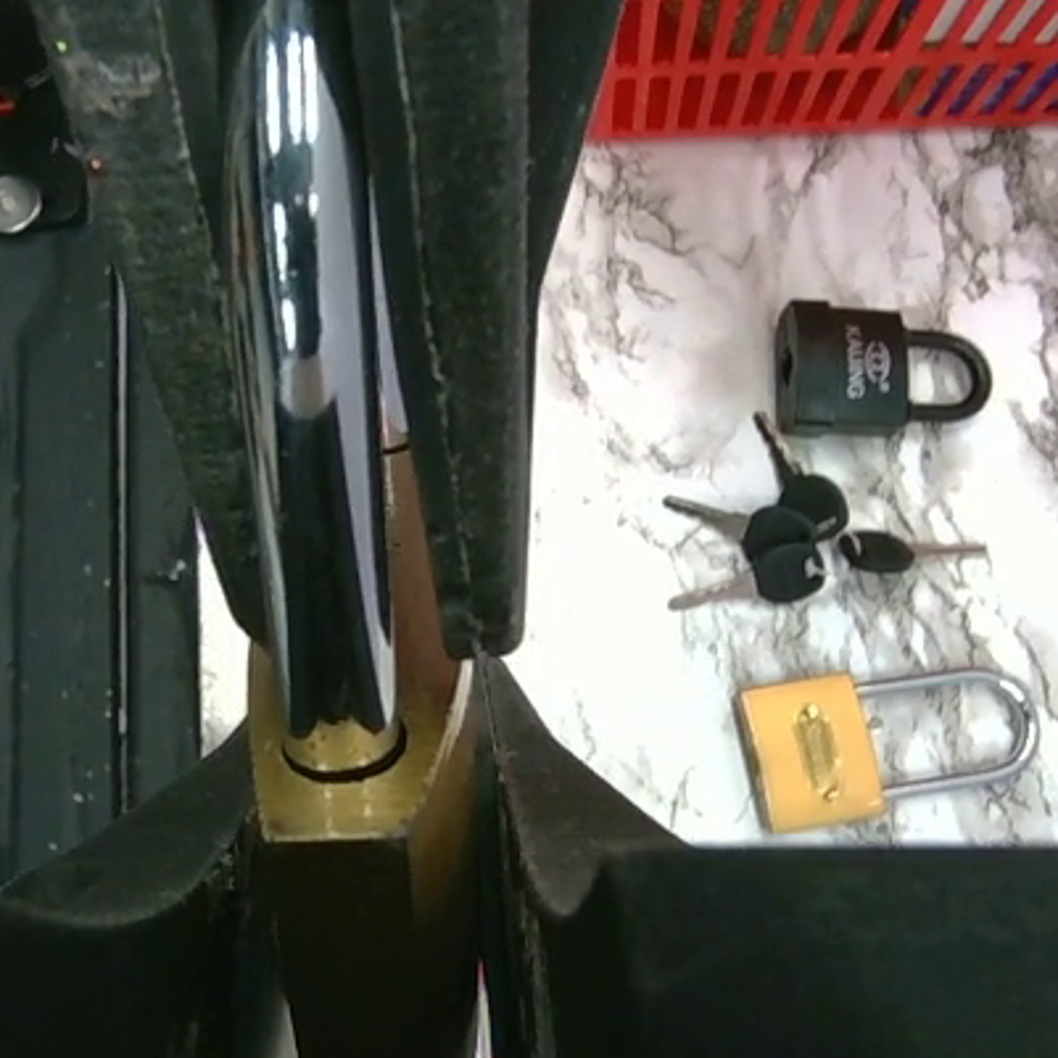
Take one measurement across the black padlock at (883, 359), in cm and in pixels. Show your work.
Actual size ≈ 5.2 cm
Edge pixels: (883, 312), (883, 434)
Size in the image = 434 − 312 = 122 px
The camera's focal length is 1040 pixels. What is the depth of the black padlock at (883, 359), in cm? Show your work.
Depth = focal length × actual size ÷ size in the image = 1040 × 5.2 ÷ 122 = 44.3 cm
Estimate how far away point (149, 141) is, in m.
0.054
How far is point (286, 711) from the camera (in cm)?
7.6
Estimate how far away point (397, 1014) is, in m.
0.074
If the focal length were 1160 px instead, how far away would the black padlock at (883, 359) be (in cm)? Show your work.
Depth = focal length × actual size ÷ size in the image = 1160 × 5.2 ÷ 122 = 49.4 cm
